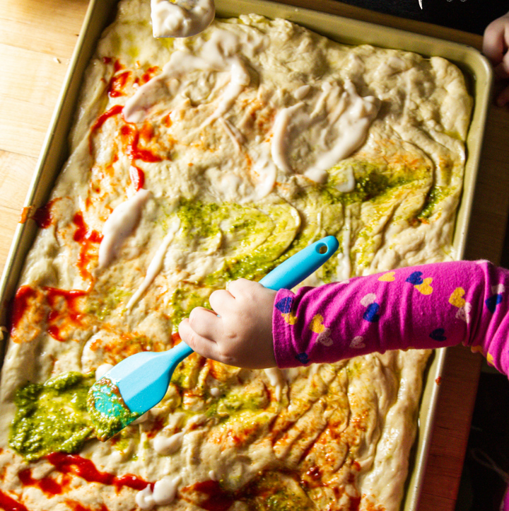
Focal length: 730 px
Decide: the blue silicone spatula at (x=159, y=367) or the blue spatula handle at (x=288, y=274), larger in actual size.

The blue silicone spatula.

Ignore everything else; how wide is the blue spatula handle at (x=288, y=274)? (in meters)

0.017 m.

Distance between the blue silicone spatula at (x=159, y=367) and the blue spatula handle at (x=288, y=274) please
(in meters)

0.116 m.

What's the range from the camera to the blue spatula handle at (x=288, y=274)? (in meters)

0.495 m.

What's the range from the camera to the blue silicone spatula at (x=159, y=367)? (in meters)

0.522 m.

